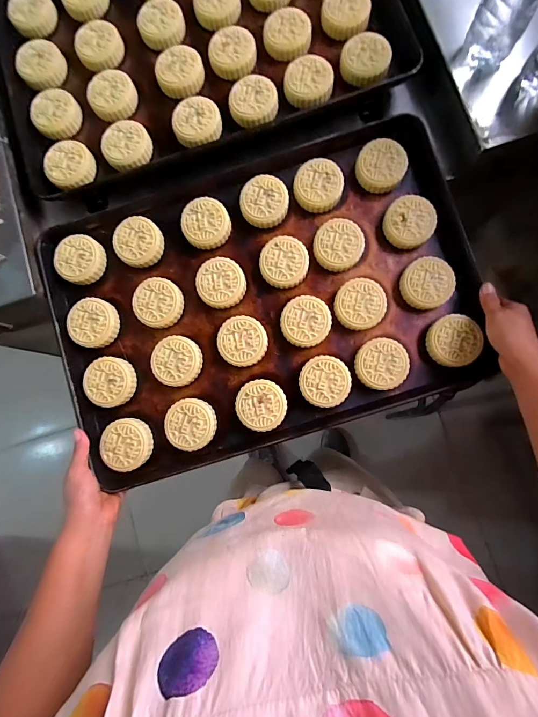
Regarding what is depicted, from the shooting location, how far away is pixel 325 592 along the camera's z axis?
242 mm

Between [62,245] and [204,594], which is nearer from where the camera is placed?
[204,594]

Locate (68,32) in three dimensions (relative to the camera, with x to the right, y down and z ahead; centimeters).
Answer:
(-33.4, -54.5, 59.0)

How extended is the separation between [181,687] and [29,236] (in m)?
0.575

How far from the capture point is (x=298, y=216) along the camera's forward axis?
0.535 meters

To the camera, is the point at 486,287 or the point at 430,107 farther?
the point at 430,107

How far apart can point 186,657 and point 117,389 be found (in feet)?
1.187

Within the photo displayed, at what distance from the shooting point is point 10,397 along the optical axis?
1.760m

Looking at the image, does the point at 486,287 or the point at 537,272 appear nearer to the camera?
the point at 486,287

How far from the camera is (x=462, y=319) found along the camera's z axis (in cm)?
49.0

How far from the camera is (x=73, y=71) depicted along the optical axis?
577 mm

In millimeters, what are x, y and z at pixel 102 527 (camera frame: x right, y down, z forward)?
(-204, 209, 439)

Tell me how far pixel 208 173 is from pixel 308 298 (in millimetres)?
248

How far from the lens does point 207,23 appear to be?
0.559 meters

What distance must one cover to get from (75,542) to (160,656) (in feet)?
0.808

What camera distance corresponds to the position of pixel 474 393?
1.241m

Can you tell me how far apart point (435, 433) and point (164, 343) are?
116.6 cm

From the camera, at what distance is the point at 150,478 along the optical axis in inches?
19.62

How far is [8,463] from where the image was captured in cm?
165.1

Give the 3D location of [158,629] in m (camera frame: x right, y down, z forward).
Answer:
(-0.072, 0.177, 0.233)

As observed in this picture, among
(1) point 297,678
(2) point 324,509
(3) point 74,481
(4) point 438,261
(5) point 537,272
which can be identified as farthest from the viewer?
(5) point 537,272

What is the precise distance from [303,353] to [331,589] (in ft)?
1.065

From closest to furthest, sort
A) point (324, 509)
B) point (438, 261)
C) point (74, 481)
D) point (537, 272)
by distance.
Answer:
point (324, 509), point (74, 481), point (438, 261), point (537, 272)
